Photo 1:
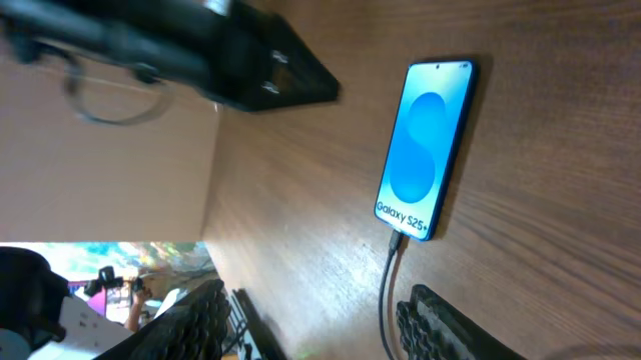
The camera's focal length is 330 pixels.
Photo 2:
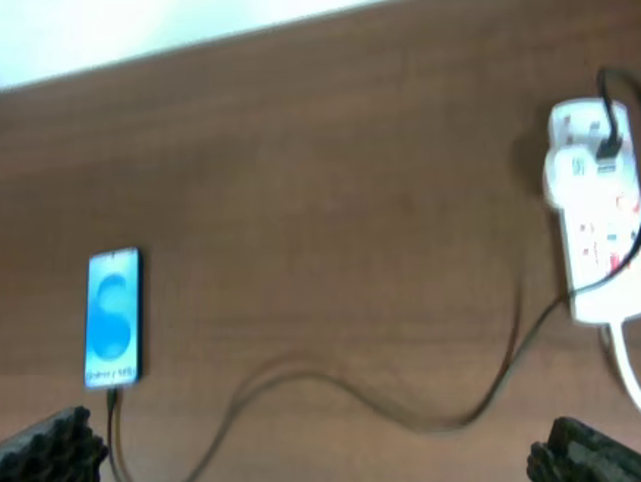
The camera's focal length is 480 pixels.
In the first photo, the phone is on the right.
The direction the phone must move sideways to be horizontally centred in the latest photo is right.
